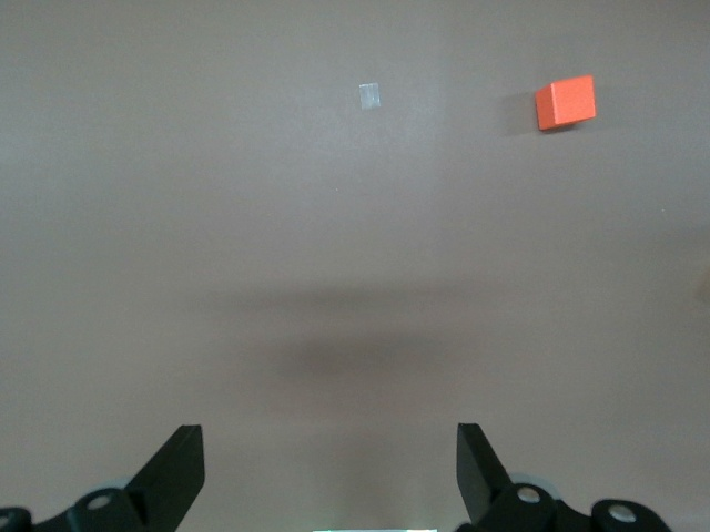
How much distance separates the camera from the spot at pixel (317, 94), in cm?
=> approximately 55 centimeters
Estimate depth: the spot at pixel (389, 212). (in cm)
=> approximately 57 centimeters
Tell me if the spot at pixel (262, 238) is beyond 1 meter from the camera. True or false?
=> false
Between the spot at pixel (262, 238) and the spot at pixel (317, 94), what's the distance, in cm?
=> approximately 20 centimeters
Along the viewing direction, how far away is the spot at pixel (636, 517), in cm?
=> approximately 9 centimeters
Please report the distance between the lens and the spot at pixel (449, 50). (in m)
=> approximately 0.54 meters
